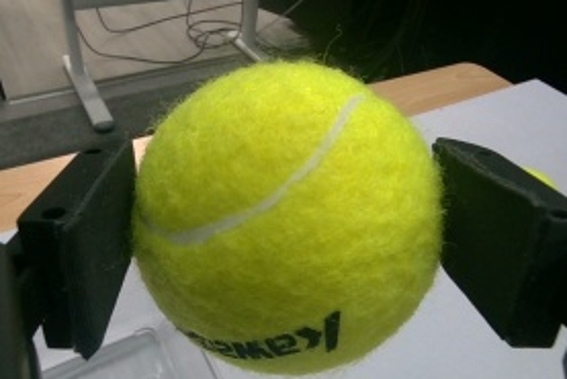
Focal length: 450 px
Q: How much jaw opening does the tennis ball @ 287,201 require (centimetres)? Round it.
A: about 7 centimetres
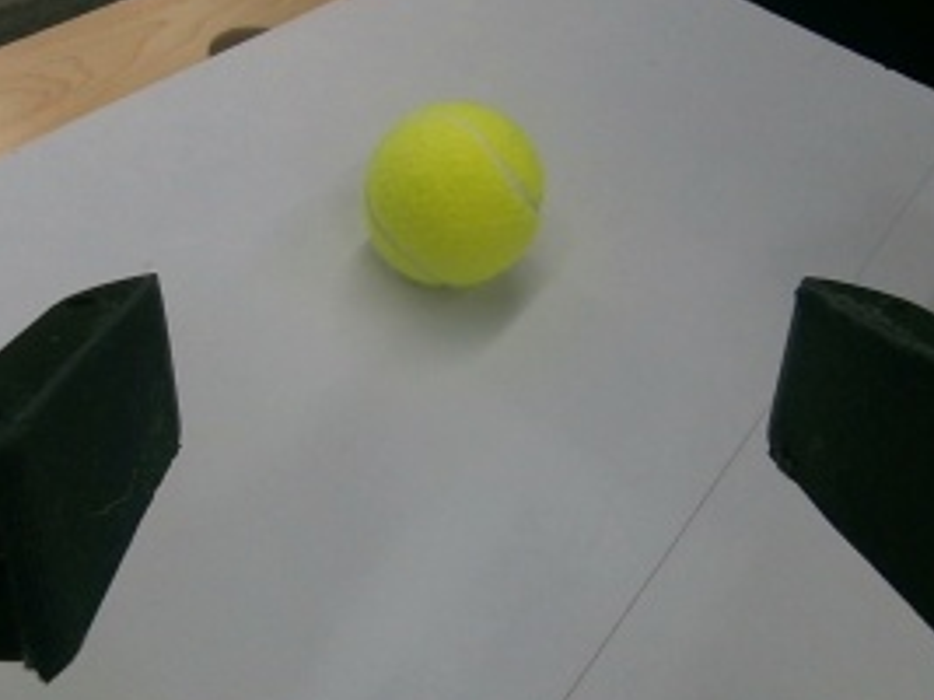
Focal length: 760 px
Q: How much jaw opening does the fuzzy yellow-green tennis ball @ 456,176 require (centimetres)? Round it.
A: about 6 centimetres
